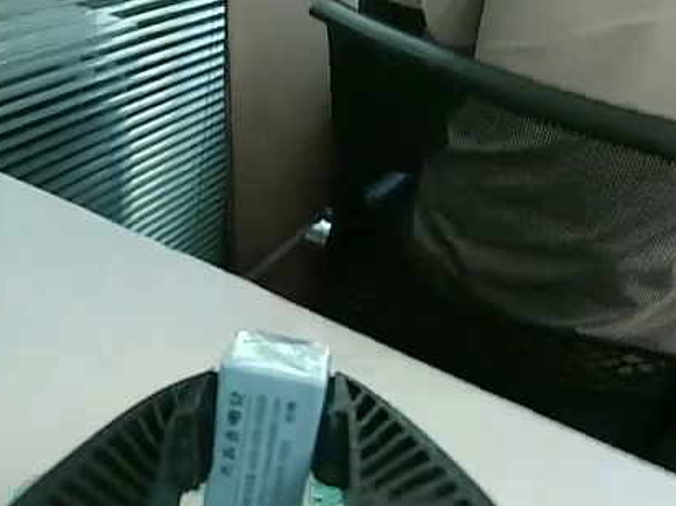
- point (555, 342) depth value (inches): 35.1
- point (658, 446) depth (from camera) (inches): 33.1
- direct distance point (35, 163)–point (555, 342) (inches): 30.3
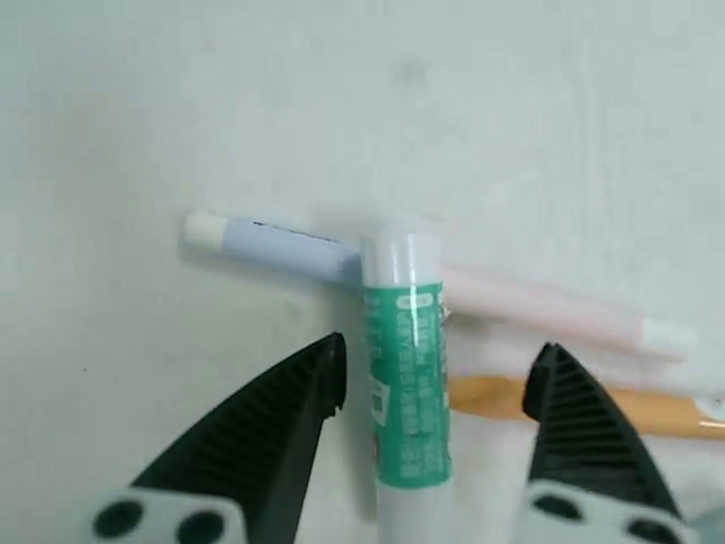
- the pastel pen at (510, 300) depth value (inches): 5.8
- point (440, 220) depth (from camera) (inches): 6.3
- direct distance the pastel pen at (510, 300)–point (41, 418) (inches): 5.8
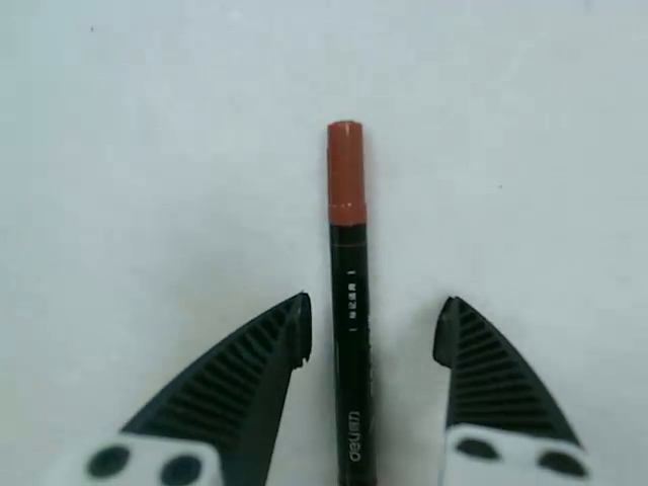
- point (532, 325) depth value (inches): 5.5
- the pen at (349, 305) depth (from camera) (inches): 5.4
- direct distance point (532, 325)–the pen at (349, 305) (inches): 2.2
